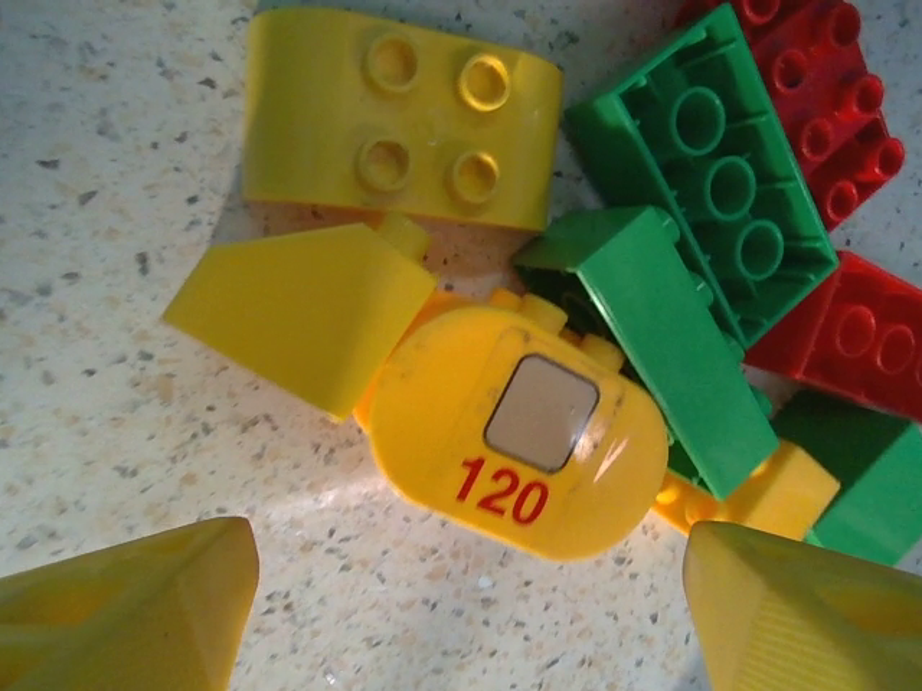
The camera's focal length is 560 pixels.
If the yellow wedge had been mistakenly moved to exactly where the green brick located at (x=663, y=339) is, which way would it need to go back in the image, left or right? Left
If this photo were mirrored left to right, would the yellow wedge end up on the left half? No
